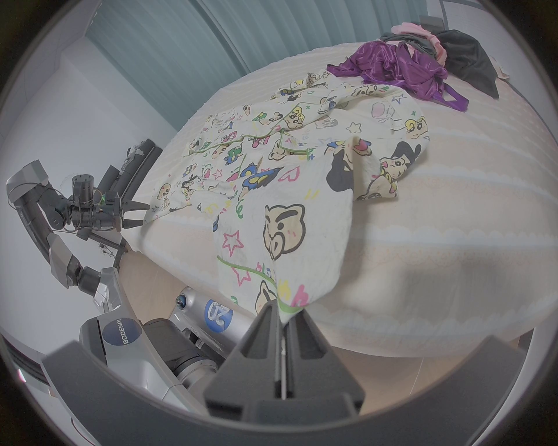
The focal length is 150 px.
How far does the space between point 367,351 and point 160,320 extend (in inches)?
16.93

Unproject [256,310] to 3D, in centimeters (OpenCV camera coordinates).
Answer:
(-1.7, 7.1, 11.2)

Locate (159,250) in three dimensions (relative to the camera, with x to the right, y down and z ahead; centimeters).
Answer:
(-25.2, 5.7, 26.5)

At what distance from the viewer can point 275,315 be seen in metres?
0.067

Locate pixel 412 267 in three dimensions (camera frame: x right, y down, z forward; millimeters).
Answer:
(108, 35, 92)

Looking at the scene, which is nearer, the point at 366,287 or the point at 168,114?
the point at 366,287

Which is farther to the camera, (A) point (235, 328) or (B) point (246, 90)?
(B) point (246, 90)

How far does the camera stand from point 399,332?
0.078m

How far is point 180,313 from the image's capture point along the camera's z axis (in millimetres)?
380

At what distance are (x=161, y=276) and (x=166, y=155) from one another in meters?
0.863

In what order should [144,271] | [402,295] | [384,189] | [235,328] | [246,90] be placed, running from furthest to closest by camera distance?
[144,271], [246,90], [235,328], [384,189], [402,295]

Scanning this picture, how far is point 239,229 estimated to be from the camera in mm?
130

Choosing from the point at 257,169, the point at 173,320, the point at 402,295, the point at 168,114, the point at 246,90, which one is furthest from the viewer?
the point at 168,114

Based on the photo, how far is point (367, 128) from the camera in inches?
6.62

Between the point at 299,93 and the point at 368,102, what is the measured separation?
15.6 cm

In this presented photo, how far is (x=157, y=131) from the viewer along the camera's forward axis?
164.2 centimetres

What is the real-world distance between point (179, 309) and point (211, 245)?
384mm

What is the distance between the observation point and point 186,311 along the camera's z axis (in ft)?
1.210

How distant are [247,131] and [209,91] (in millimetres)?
1805

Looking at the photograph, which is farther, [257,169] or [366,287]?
[257,169]

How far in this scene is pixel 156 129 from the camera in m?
1.619

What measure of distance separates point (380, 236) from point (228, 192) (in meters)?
0.203

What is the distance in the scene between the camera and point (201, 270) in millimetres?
186
